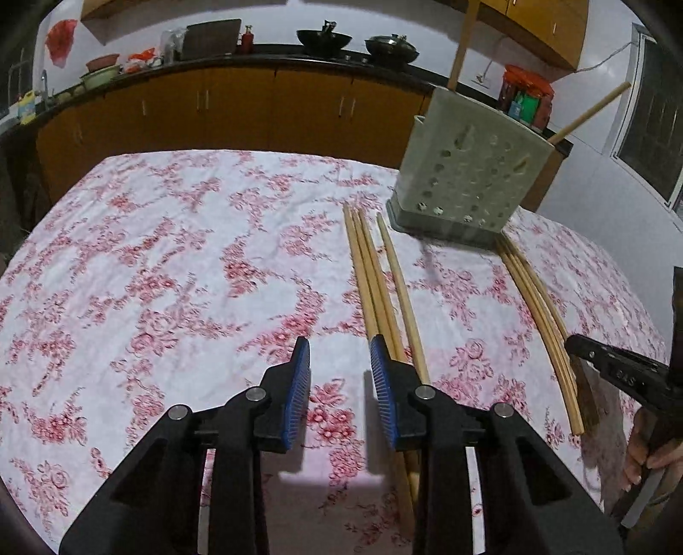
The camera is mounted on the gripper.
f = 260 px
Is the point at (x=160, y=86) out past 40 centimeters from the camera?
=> Yep
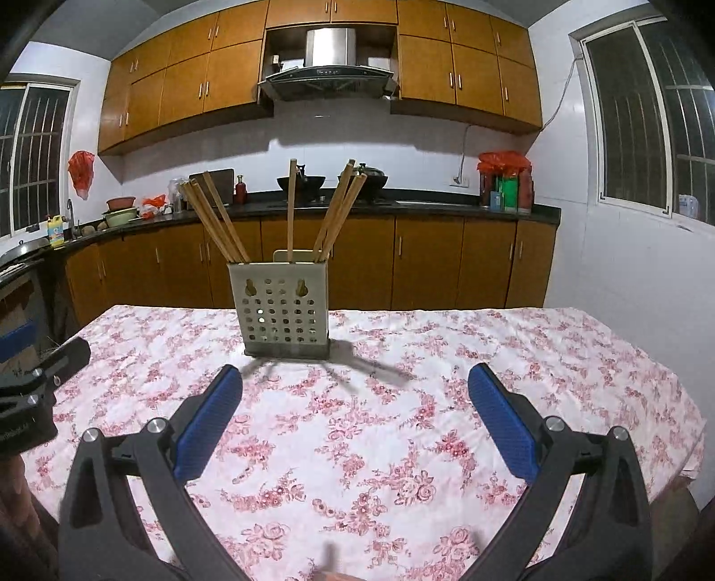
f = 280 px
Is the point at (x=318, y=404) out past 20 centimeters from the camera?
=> Yep
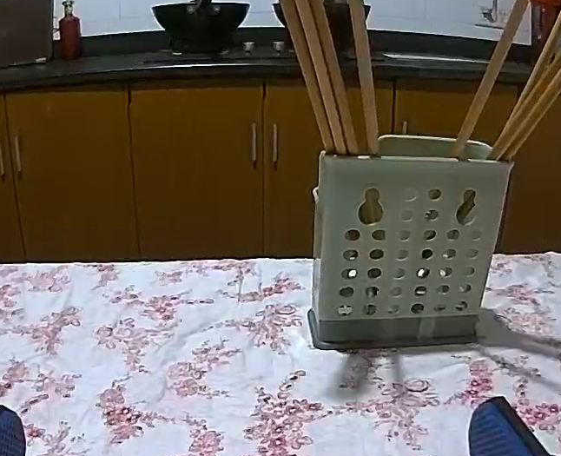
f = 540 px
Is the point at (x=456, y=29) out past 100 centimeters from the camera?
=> Yep
